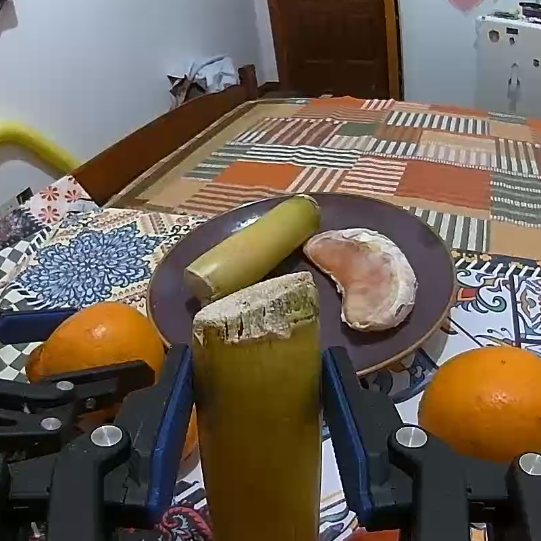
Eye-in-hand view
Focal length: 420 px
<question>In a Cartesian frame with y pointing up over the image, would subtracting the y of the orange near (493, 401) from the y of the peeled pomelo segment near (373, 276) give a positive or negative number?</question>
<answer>Positive.</answer>
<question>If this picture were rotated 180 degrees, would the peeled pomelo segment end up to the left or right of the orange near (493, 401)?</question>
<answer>Right.</answer>
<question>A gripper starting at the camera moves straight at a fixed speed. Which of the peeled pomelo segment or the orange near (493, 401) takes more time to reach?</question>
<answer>The peeled pomelo segment.</answer>
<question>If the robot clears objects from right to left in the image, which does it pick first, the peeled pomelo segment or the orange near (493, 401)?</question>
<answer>The orange.</answer>
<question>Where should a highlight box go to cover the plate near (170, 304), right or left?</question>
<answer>Left.</answer>
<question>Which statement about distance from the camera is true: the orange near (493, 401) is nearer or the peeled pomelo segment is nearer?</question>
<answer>The orange is nearer.</answer>
